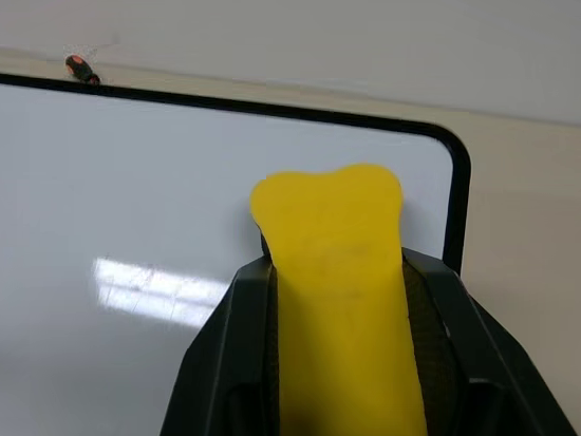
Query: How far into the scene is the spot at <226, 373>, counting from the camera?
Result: It's about 62 millimeters away.
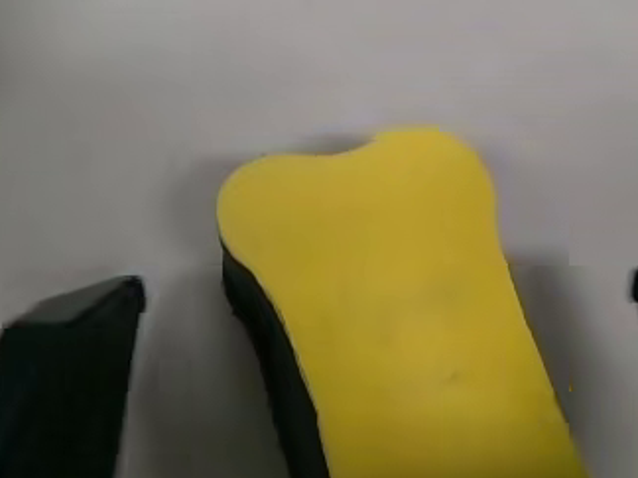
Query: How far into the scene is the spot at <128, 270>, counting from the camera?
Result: It's about 114 millimeters away.
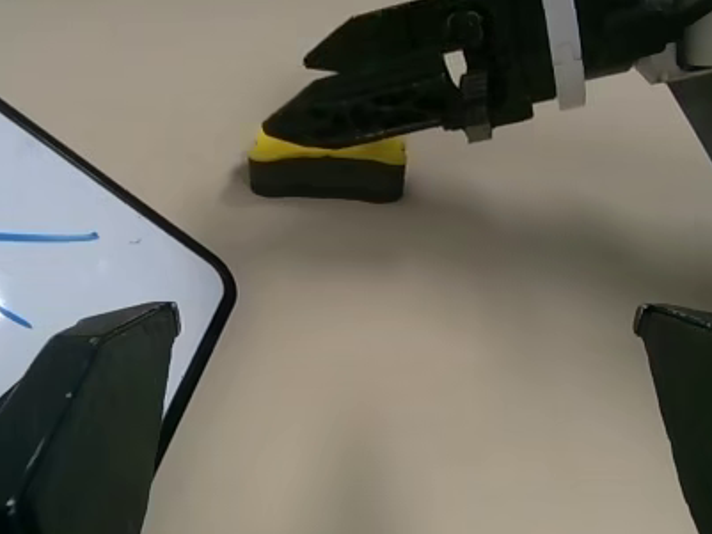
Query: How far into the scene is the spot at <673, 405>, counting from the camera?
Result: It's about 95 millimeters away.
